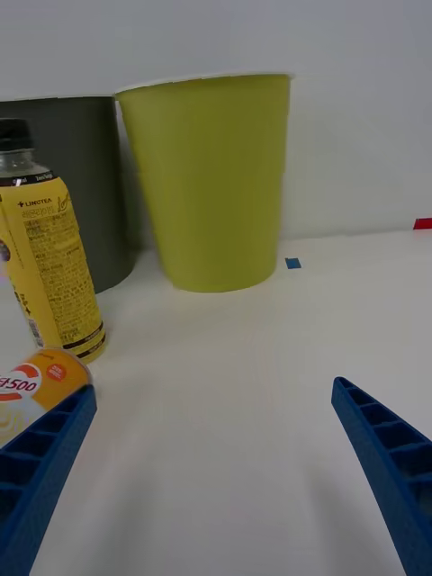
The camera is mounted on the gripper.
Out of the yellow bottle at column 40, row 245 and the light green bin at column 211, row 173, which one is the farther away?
the light green bin
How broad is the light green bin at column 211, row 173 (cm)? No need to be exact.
approximately 16cm
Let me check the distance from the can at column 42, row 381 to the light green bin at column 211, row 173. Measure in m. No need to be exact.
approximately 0.25m
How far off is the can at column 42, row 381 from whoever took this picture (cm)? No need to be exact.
approximately 23cm
